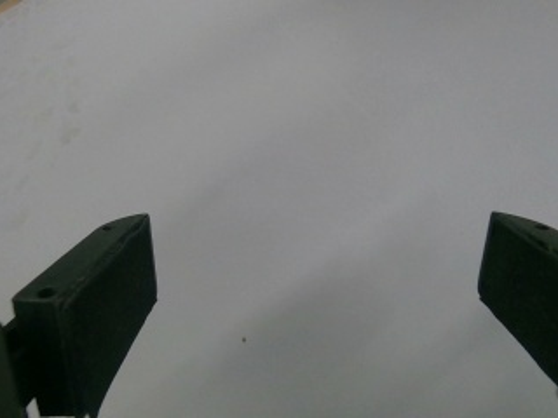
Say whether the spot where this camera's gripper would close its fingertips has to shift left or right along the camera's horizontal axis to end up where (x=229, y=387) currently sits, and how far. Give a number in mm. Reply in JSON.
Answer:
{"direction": "left", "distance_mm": 26}

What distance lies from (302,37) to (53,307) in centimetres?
19.6

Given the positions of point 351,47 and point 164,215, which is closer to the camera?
point 164,215

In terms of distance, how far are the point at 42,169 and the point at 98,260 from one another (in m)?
0.166

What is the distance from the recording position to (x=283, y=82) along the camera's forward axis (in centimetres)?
19.9

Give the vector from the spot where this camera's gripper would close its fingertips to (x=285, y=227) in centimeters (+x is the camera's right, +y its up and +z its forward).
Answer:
(-0.6, 0.0, 4.5)

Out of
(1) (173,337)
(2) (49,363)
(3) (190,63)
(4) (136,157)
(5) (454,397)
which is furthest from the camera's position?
(3) (190,63)

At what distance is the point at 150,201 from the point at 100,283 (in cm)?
11.3

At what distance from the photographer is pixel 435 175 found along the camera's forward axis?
15.5cm

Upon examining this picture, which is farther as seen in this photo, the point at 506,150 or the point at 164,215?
the point at 164,215

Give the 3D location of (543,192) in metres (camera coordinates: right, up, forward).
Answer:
(0.100, 0.006, 0.143)

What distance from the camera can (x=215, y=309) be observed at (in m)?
0.148

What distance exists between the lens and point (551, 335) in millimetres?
76

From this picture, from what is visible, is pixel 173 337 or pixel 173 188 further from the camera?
pixel 173 188

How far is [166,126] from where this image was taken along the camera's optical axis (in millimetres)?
202

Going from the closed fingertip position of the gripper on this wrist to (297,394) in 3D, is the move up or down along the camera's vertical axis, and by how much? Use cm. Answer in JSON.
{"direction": "down", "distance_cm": 5.5}

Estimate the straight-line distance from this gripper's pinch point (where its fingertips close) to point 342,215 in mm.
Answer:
46

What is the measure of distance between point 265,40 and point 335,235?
5.11 inches

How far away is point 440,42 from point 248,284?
152mm

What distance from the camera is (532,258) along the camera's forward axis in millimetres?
80

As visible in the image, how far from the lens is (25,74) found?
25.5cm

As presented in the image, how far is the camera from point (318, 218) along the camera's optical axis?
157 mm

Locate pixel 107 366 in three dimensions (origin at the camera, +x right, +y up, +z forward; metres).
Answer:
(-0.034, -0.032, 0.075)

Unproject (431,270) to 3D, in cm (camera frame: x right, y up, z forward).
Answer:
(5.5, -2.3, 13.8)

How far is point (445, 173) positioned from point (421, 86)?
0.163 ft

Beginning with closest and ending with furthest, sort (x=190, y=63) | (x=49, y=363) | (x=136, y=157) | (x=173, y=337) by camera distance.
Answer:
(x=49, y=363), (x=173, y=337), (x=136, y=157), (x=190, y=63)

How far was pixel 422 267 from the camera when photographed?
0.139m
